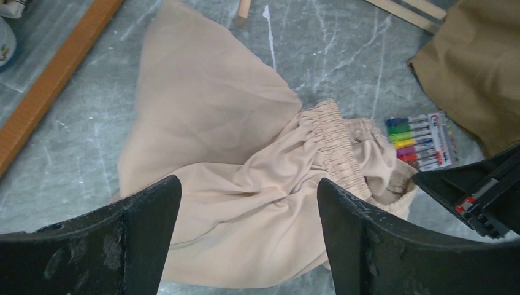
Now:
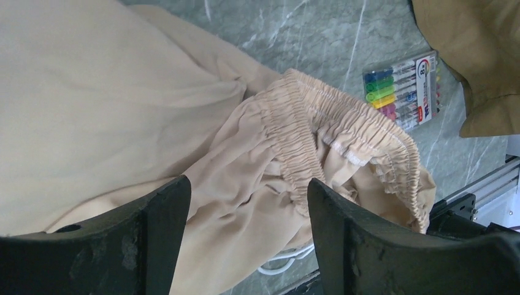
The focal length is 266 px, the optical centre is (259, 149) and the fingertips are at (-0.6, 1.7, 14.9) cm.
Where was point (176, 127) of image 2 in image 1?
[259, 115]
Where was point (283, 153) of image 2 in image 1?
[327, 148]
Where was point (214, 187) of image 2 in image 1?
[276, 170]
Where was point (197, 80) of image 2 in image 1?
[276, 84]
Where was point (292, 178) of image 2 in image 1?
[334, 170]
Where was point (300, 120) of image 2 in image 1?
[339, 125]
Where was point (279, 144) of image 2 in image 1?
[324, 140]
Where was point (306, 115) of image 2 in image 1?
[343, 122]
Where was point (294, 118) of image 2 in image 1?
[334, 123]
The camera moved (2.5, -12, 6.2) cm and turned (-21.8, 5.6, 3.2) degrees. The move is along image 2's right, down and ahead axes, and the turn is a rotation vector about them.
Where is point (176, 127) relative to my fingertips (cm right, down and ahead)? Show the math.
Match in image 1: (259, 115)
Lens distortion: small
Without the rotation = (259, 115) rotated by (21.8, -5.6, -3.2) degrees = (226, 1)
Disparity in y = 1 - 127 = -126 px
Pixels from centre = 1 - 149 = -148 px
Depth = (focal length · move down - pixels from centre · move ahead) / disparity = (266 · (-12) - (-148) · 6.2) / (-126) = (-3192 - (-917.6)) / (-126) = -2274.4 / (-126) = 18.1 cm
Right of the camera = (x - centre x) · depth / focal length = (176 - 259) · 18.1 / 266 = -5.6 cm
Down from the camera = (y - centre y) · depth / focal length = (127 - 149) · 18.1 / 266 = -1.5 cm
From the fingertips = (right, down, depth) - fingertips = (-5.6, -1.5, 18.1) - (-0.6, 1.7, 14.9) = (-5.0, -3.2, 3.2) cm
Is that point where the fingertips would close? no
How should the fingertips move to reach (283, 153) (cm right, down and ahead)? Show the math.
Match in image 1: (327, 148)
Lens distortion: small
Without the rotation = (327, 148) rotated by (21.8, -5.6, -3.2) degrees = (301, 39)
Disparity in y = 39 - 153 = -114 px
Pixels from centre = 39 - 149 = -110 px
Depth = (focal length · move down - pixels from centre · move ahead) / disparity = (266 · (-12) - (-110) · 6.2) / (-114) = (-3192 - (-682)) / (-114) = -2510 / (-114) = 22.0 cm
Right of the camera = (x - centre x) · depth / focal length = (283 - 259) · 22.0 / 266 = 2.0 cm
Down from the camera = (y - centre y) · depth / focal length = (153 - 149) · 22.0 / 266 = 0.3 cm
From the fingertips = (right, down, depth) - fingertips = (2.0, 0.3, 22.0) - (-0.6, 1.7, 14.9) = (2.6, -1.4, 7.1) cm
Is that point where the fingertips would close? no
